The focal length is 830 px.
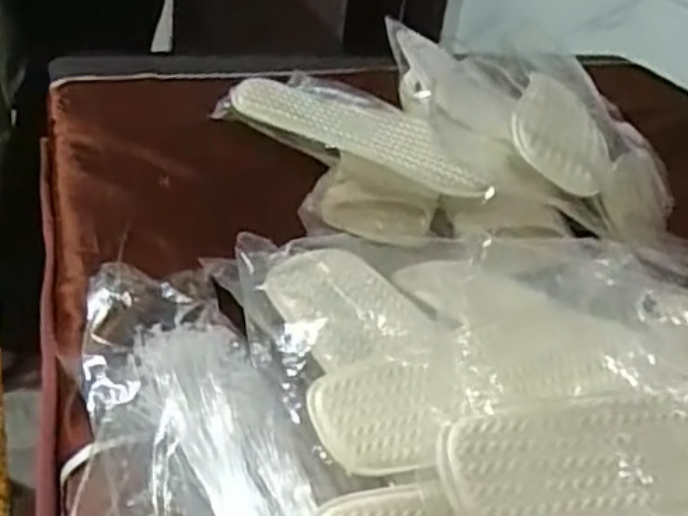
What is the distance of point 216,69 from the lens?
124.0cm

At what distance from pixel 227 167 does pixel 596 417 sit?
581 millimetres

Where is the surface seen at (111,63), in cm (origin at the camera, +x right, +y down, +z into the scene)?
(-34.5, -28.8, 119.6)

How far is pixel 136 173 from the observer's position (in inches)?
35.81

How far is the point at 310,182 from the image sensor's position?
0.92 meters

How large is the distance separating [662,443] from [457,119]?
0.45 meters

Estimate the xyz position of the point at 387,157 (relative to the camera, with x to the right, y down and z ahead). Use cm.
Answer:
(4.0, -9.7, 81.6)

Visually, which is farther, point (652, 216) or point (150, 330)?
point (652, 216)

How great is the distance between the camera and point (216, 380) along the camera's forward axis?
1.881ft

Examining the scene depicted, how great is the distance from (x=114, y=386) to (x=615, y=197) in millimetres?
505

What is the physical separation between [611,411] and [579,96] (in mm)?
504

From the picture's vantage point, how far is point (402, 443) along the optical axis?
47.7 centimetres

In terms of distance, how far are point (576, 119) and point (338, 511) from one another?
56.0cm

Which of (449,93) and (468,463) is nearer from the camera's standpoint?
(468,463)

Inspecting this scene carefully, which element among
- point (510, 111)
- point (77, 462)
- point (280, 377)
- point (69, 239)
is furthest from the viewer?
point (510, 111)

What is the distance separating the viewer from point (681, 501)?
0.43m

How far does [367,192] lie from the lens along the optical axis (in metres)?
0.85

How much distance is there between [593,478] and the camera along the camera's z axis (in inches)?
17.17

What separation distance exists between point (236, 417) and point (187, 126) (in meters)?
0.51

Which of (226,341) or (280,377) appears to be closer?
(280,377)

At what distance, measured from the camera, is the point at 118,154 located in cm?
94.0

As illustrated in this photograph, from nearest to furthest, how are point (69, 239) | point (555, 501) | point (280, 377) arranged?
point (555, 501) < point (280, 377) < point (69, 239)

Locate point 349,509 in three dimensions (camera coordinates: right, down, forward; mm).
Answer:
(2, 129, 429)
